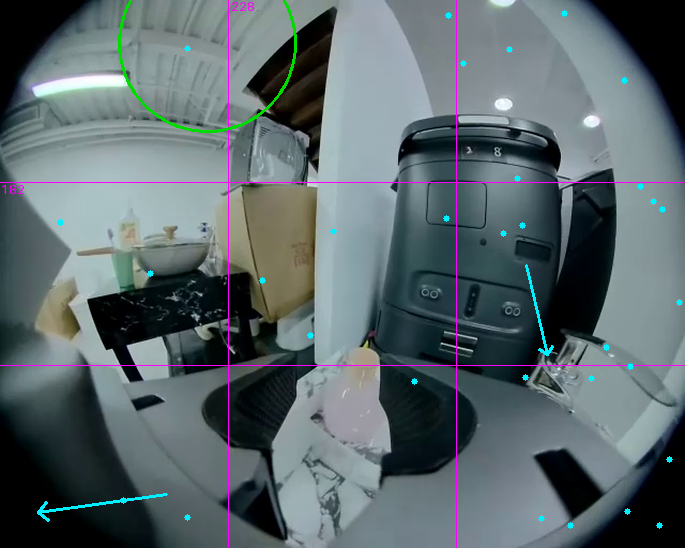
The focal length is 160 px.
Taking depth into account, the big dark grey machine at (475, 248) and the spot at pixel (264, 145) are 148 cm apart.
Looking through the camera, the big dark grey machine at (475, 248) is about 35 cm away.
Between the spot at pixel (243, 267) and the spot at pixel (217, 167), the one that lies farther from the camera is the spot at pixel (217, 167).
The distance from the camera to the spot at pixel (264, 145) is 100 cm.
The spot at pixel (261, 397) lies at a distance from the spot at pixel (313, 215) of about 60 cm.
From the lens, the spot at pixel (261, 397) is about 6 cm away.
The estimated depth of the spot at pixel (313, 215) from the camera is 59 cm.
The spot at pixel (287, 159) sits 117 cm from the camera.
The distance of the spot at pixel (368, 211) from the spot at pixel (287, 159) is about 105 cm.
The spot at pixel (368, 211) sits 66 cm from the camera.
